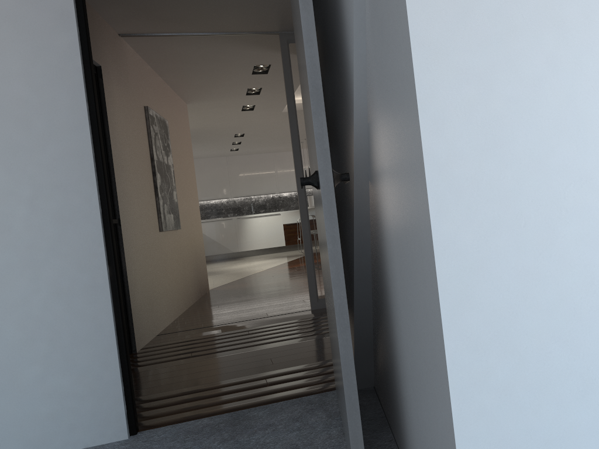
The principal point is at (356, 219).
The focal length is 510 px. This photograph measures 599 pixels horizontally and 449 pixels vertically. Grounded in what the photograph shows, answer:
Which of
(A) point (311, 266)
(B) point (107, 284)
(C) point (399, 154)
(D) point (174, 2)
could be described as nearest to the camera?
(C) point (399, 154)

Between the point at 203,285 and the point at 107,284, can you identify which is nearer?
the point at 107,284

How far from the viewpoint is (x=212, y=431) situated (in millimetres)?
2163

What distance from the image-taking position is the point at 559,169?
994 millimetres

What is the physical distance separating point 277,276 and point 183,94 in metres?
2.87

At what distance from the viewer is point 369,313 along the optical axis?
2172mm

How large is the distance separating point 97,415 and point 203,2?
2.93 m

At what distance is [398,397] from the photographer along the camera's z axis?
169cm

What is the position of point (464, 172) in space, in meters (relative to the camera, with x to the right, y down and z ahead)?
(0.20, -0.09, 0.97)

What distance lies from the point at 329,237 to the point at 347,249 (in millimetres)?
594

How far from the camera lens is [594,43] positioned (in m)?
1.00

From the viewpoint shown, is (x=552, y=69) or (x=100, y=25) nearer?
(x=552, y=69)

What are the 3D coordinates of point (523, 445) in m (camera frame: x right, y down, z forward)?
(0.32, 0.44, 0.99)

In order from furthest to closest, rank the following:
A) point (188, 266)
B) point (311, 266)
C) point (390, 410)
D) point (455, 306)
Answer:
point (188, 266)
point (311, 266)
point (390, 410)
point (455, 306)

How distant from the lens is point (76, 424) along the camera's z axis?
2.13 m

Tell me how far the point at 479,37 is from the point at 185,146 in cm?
599

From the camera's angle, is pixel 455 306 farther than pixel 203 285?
No

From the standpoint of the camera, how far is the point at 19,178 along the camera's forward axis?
2083mm

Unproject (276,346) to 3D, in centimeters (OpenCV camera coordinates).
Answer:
(-54, 86, 347)

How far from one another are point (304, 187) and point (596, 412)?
3803 millimetres

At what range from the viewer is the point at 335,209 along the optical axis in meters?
1.54

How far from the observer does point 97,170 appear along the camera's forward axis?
7.17 ft

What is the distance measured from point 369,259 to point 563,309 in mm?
1056
